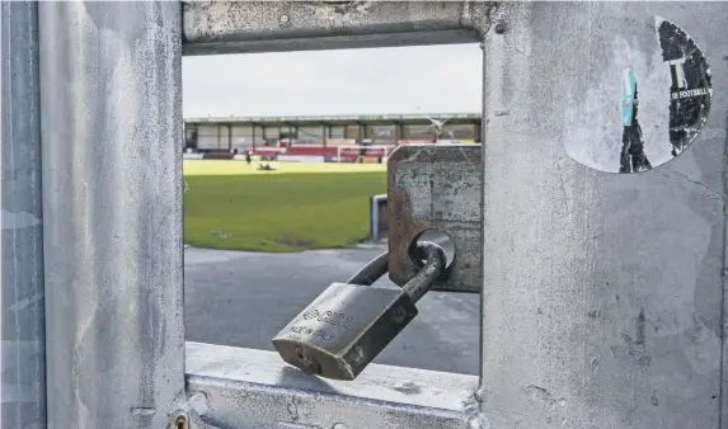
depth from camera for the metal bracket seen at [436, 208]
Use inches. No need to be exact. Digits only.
22
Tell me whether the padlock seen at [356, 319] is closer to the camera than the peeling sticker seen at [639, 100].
no
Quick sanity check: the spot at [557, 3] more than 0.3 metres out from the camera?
yes
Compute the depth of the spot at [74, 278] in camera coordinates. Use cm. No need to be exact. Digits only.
54
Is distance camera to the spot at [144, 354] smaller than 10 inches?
no
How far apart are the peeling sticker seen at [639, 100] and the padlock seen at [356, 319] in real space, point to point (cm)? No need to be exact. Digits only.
16
